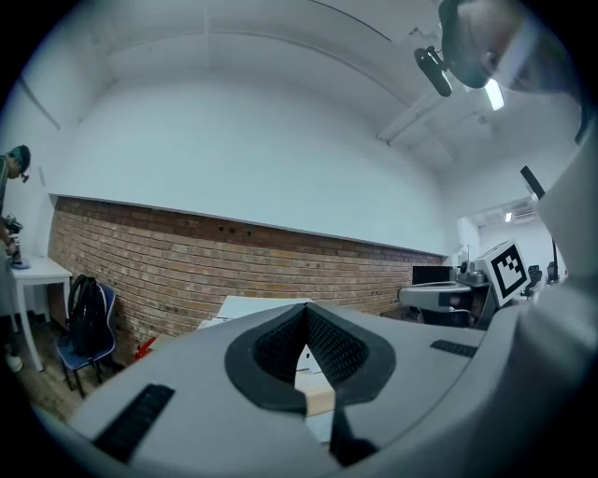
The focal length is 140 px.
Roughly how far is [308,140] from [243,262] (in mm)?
1127

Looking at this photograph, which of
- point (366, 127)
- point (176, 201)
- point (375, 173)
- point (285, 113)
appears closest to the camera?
point (176, 201)

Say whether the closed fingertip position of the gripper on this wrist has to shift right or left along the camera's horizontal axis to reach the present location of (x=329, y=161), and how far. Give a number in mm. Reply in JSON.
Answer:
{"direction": "right", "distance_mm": 241}

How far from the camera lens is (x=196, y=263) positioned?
79.3 cm

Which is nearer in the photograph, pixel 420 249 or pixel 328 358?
pixel 328 358

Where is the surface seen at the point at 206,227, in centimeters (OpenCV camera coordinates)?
(-63.7, -6.5, 84.6)

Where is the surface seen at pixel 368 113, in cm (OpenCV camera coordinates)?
(92.9, -169.8, 144.9)

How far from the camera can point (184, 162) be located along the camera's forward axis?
2.358 feet

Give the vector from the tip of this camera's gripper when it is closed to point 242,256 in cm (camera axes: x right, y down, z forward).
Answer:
(-40.0, 7.7, 79.5)

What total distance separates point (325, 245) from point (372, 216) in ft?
1.74

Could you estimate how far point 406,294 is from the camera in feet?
0.59

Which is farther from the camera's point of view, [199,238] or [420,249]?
[420,249]

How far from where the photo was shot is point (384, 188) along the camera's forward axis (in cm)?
134.9

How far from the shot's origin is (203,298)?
774 millimetres

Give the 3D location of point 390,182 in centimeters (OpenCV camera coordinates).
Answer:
(102.9, -63.0, 140.9)

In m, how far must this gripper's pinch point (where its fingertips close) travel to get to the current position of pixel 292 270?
0.92

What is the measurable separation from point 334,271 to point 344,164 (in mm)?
958

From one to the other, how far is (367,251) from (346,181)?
68.9 centimetres

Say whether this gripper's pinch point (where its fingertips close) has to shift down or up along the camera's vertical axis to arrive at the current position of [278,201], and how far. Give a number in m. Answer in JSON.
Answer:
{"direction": "up", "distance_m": 0.294}

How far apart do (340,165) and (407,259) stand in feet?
4.63

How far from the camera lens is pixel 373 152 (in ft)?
4.56

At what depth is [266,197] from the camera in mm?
894

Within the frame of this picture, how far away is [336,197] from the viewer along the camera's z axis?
1.09 metres

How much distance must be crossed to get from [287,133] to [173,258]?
1.28m

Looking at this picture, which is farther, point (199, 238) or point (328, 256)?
point (328, 256)

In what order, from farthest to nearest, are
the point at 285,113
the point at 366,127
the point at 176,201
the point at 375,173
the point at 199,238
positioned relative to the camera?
the point at 366,127, the point at 375,173, the point at 285,113, the point at 199,238, the point at 176,201

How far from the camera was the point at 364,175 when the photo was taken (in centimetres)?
126.1
